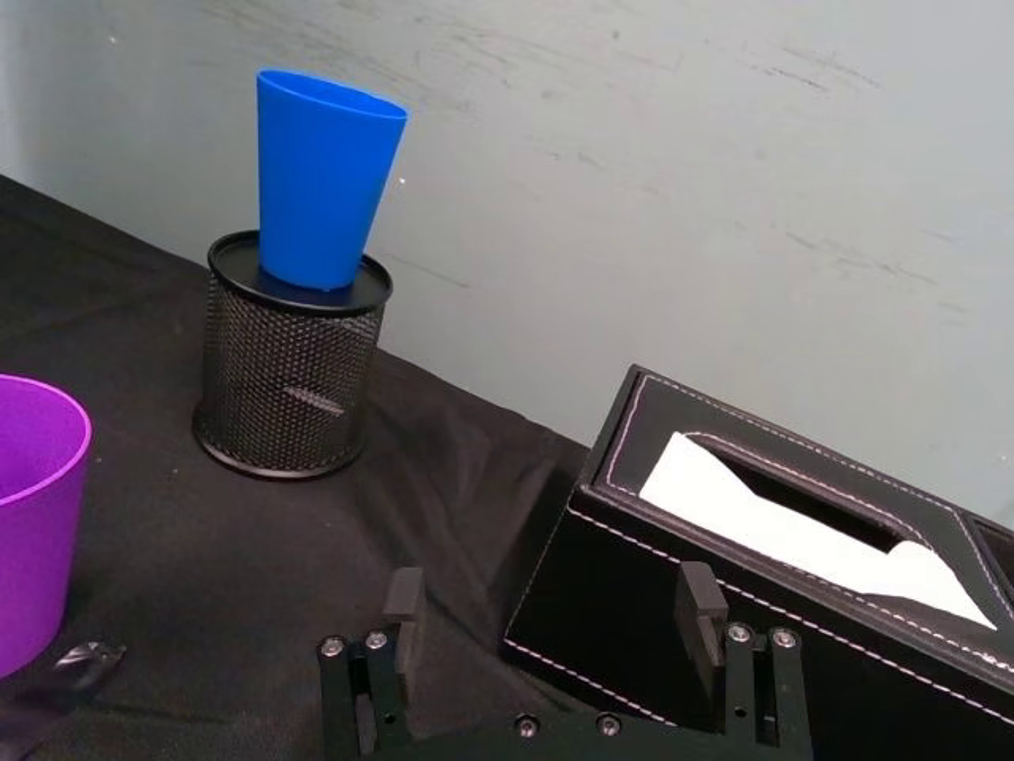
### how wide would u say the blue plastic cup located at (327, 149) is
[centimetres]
5.1 centimeters

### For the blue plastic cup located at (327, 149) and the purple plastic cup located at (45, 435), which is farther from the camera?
the blue plastic cup

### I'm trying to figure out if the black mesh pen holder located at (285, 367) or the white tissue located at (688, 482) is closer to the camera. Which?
the white tissue

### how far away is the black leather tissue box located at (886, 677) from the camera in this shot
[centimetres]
20.4 centimeters

